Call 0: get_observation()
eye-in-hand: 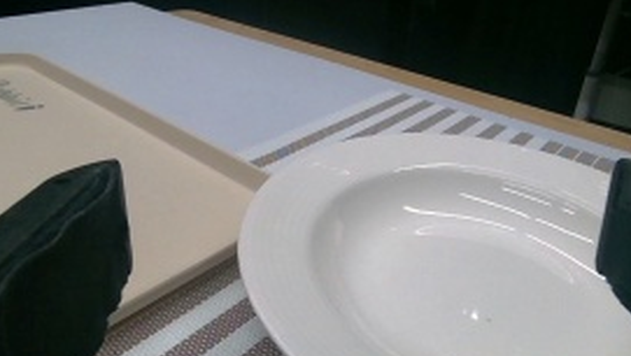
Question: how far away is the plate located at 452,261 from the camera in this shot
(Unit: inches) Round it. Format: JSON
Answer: {"estimate_in": 10}

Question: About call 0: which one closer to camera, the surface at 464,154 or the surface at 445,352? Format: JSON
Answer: {"estimate": "surface at 445,352"}

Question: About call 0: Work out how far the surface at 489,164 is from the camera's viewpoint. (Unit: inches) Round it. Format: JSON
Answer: {"estimate_in": 11}

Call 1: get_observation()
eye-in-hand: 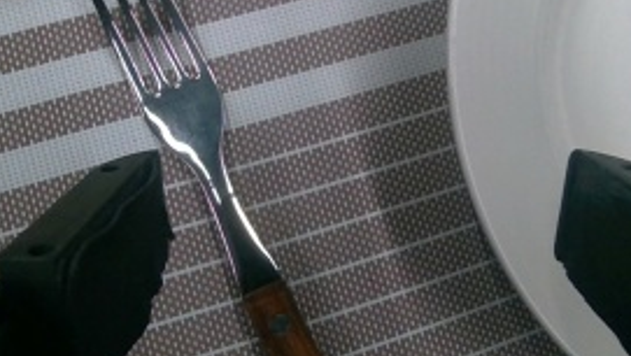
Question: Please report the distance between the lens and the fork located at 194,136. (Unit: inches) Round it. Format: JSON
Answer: {"estimate_in": 6}

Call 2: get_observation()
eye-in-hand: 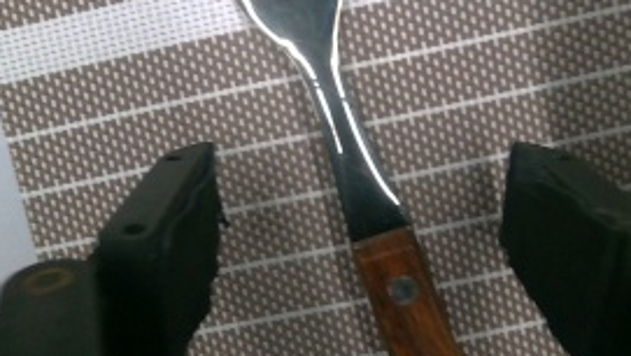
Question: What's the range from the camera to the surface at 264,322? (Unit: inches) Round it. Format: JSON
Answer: {"estimate_in": 5}

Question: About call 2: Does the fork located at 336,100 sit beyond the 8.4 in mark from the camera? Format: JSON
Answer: {"estimate": false}

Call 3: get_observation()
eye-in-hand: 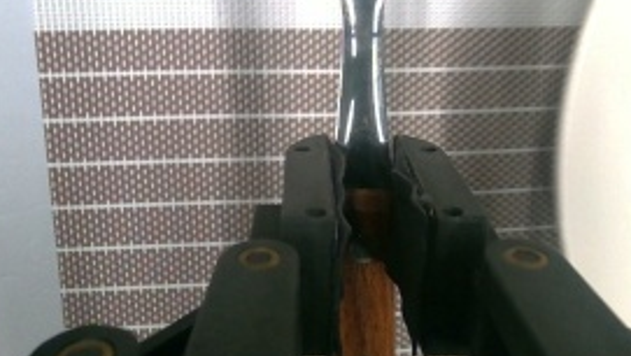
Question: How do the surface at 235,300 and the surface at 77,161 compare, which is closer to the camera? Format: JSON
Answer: {"estimate": "surface at 235,300"}

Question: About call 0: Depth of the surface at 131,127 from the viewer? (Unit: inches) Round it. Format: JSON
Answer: {"estimate_in": 15}

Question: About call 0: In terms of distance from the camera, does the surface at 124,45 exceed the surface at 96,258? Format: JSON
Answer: {"estimate": true}

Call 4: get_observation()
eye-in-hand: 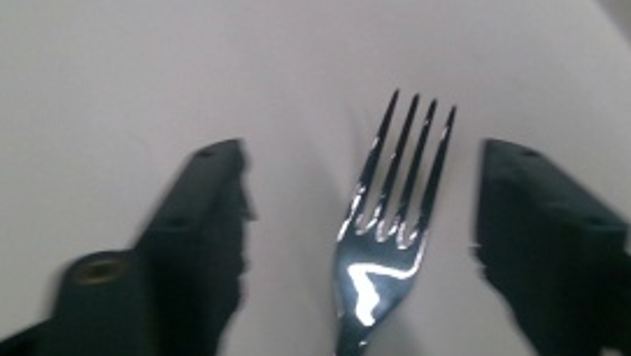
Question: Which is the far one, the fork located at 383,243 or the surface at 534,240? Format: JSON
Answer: {"estimate": "fork located at 383,243"}

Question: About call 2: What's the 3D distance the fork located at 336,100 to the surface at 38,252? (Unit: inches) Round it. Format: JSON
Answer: {"estimate_in": 3}

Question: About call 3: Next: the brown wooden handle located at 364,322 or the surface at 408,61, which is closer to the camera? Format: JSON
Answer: {"estimate": "brown wooden handle located at 364,322"}

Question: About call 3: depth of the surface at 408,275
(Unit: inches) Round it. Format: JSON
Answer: {"estimate_in": 3}

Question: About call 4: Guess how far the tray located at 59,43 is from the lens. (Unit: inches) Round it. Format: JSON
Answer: {"estimate_in": 7}

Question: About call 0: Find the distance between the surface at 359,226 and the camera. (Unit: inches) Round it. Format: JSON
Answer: {"estimate_in": 10}

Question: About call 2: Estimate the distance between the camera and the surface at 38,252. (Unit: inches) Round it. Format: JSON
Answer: {"estimate_in": 5}

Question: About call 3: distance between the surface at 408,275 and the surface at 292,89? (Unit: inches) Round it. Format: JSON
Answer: {"estimate_in": 3}

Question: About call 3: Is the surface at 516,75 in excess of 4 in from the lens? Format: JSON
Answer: {"estimate": true}

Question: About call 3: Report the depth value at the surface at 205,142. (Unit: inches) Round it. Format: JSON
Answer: {"estimate_in": 6}

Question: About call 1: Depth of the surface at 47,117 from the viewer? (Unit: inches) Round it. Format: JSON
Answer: {"estimate_in": 6}

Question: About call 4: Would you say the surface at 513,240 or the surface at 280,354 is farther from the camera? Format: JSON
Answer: {"estimate": "surface at 280,354"}

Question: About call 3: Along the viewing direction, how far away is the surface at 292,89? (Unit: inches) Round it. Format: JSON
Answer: {"estimate_in": 6}

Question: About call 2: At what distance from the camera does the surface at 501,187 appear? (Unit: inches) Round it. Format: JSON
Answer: {"estimate_in": 4}

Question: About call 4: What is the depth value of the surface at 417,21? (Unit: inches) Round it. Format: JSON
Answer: {"estimate_in": 7}

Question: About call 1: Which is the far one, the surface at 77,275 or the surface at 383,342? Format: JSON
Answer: {"estimate": "surface at 383,342"}

